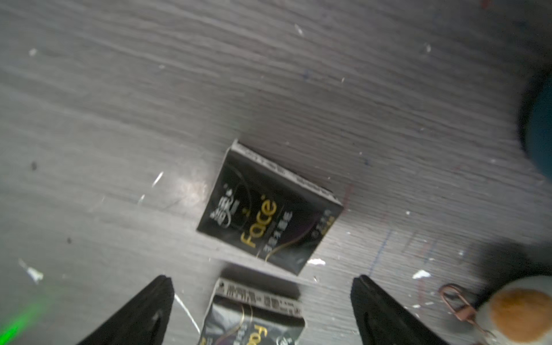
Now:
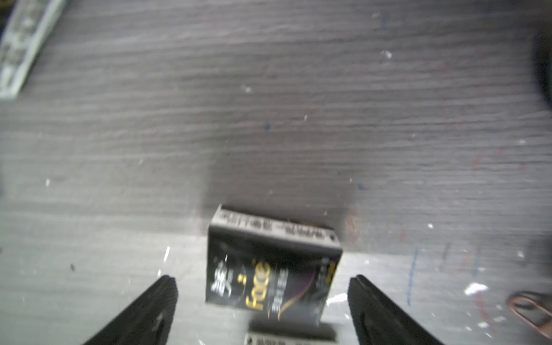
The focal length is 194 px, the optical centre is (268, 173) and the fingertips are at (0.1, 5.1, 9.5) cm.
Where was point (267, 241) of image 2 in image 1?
[282, 181]
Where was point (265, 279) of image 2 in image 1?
[267, 218]
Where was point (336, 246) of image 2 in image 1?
[338, 203]
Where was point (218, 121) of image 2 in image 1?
[260, 53]
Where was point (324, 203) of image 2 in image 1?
[331, 168]
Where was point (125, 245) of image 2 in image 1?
[111, 157]
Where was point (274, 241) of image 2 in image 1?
[288, 183]
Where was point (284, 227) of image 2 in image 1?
[295, 176]
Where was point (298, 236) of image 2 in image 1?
[307, 186]
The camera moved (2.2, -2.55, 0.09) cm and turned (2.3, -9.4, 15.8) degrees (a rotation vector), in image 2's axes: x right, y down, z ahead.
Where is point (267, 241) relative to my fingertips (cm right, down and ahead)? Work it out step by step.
In image 1: (282, 181)
Lens distortion: small
Corrected for the turn = (282, 181) rotated by (-2.3, 9.4, -15.8) degrees = (317, 180)
Shift in y = 180 - 241 = -61 px
Pixels from centre = 180 - 173 = 7 px
Depth = (focal length × move down - pixels from centre × move ahead) / shift = (194 × (-2.55) - 7 × 0.09) / (-61) = (-494.7 - 0.63) / (-61) = -495.33 / (-61) = 8.1 cm
Right of the camera ≈ 0.0 cm
Down from the camera ≈ 2.7 cm
Offset = (right, down, depth) - fingertips = (0.0, 2.7, 8.1) - (0.1, 5.1, 9.5) = (-0.1, -2.4, -1.4) cm
If I closed now, would that point be between the fingertips? no
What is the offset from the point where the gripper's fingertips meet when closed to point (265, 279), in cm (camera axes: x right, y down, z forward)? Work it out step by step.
In image 1: (267, 218)
Lens distortion: small
Corrected for the turn = (267, 218) rotated by (-2.3, 9.4, -15.8) degrees = (313, 221)
Shift in y = 221 - 279 = -58 px
Pixels from centre = 221 - 173 = 48 px
Depth = (focal length × move down - pixels from centre × move ahead) / shift = (194 × (-2.55) - 48 × 0.09) / (-58) = (-494.7 - 4.32) / (-58) = -499.02 / (-58) = 8.6 cm
Right of the camera ≈ -0.1 cm
Down from the camera ≈ 4.4 cm
Offset = (right, down, depth) - fingertips = (-0.1, 4.4, 8.6) - (0.1, 5.1, 9.5) = (-0.2, -0.7, -0.9) cm
If I closed now, would that point be between the fingertips? yes
